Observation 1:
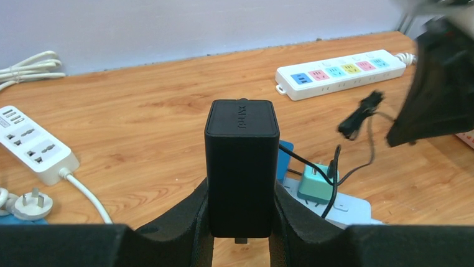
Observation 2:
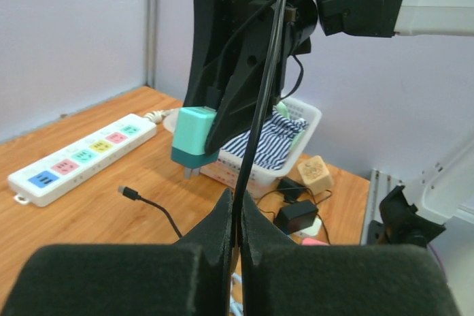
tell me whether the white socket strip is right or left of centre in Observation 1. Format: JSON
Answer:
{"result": "right"}
